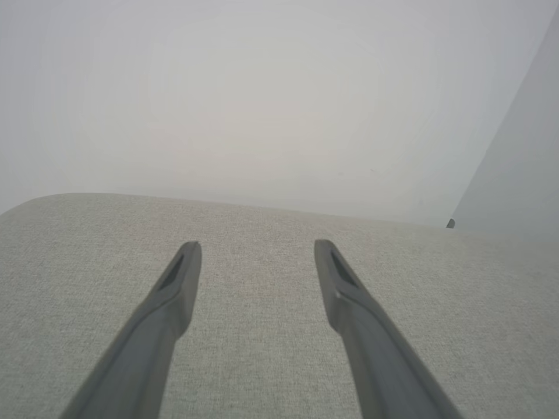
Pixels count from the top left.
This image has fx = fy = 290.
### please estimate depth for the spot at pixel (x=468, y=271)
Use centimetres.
32.6 centimetres.

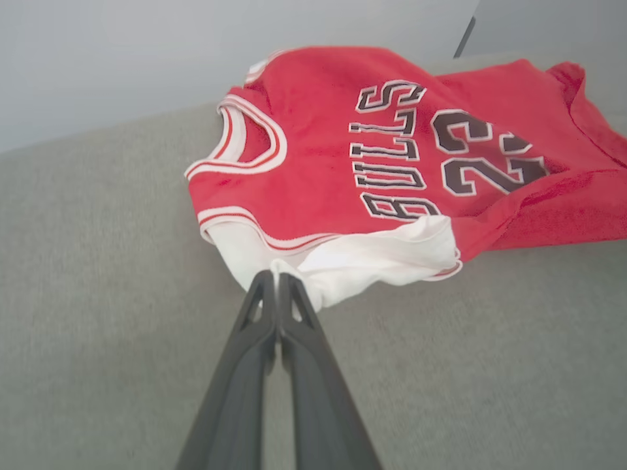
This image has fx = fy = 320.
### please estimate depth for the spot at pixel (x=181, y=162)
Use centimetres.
30.4 centimetres.

